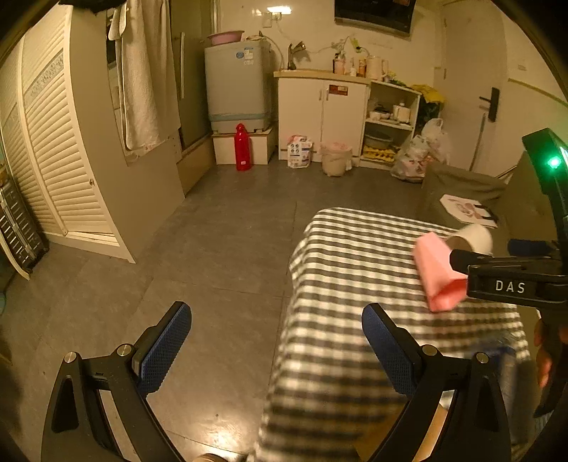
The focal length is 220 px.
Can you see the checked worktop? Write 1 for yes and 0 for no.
1
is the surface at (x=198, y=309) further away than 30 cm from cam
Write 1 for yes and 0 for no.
1
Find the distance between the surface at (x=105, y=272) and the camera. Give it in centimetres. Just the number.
91
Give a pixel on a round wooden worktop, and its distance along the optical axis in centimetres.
not visible
